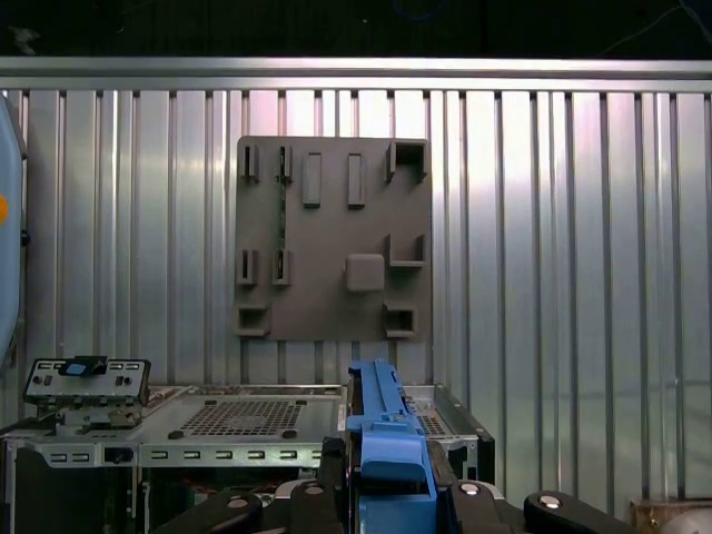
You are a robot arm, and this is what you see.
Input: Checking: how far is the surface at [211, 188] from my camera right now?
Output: 47.3 centimetres
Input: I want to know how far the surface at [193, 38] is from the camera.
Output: 126.9 centimetres
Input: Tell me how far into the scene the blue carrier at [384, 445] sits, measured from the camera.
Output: 12.4 centimetres
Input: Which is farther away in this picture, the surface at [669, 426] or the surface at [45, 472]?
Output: The surface at [669, 426]
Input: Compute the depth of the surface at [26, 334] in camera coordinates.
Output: 46.4 centimetres
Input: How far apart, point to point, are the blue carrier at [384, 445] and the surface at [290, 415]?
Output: 25.3 centimetres
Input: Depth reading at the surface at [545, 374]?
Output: 47.9 centimetres
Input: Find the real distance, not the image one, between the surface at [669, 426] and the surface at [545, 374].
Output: 15.2 centimetres
